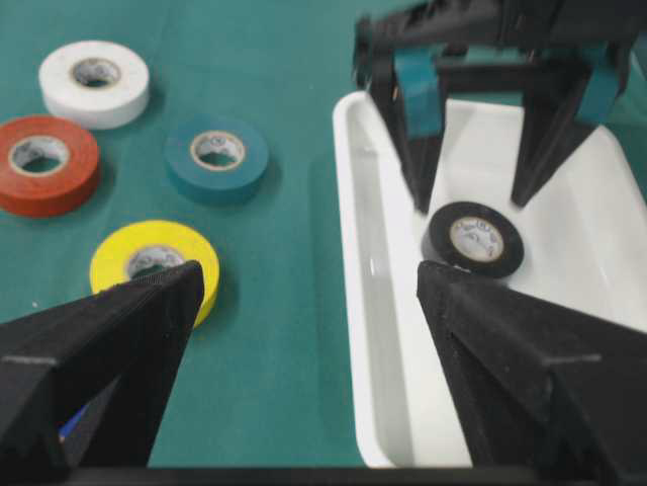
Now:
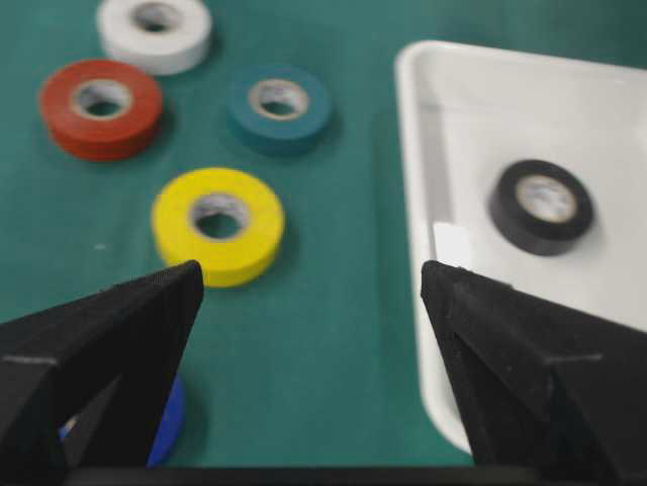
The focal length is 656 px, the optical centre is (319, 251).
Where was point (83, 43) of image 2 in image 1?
[21, 100]
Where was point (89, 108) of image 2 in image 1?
[25, 165]
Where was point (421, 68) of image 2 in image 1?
[355, 116]
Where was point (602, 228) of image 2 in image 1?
[532, 264]
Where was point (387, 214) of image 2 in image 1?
[325, 259]
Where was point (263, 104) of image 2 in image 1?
[201, 156]
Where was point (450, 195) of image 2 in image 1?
[386, 239]
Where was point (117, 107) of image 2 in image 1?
[54, 163]
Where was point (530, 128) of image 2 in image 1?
[463, 171]
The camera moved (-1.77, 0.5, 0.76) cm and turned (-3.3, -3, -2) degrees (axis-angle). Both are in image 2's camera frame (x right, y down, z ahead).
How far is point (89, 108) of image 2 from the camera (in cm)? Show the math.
Same point in image 1: (25, 165)
Lens distortion: small
With the camera's turn undone = (25, 165) rotated by (3.3, 3, 2) degrees = (67, 119)
Disparity in x = 67 - 89 = -22 px
Pixels from centre = 67 - 319 = -252 px
Depth = (focal length × move right - pixels from centre × move ahead) / disparity = (656 × (-1.77) - (-252) × 0.76) / (-22) = (-1161.12 - (-191.52)) / (-22) = -969.6 / (-22) = 44.1 cm
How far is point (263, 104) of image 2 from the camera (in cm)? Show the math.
Same point in image 1: (201, 156)
Lens distortion: small
With the camera's turn undone = (201, 156) rotated by (3.3, 3, 2) degrees = (239, 114)
Disparity in x = 239 - 263 = -24 px
Pixels from centre = 239 - 319 = -80 px
Depth = (focal length × move right - pixels from centre × move ahead) / disparity = (656 × (-1.77) - (-80) × 0.76) / (-24) = (-1161.12 - (-60.8)) / (-24) = -1100.32 / (-24) = 45.8 cm
